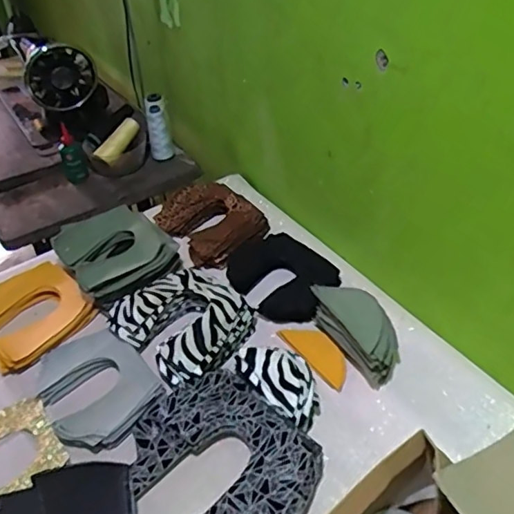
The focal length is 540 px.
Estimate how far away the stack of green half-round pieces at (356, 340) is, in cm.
69.1
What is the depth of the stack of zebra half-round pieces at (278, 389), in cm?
64.0
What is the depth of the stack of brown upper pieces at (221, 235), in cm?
90.5
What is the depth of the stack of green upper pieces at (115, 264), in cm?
81.9
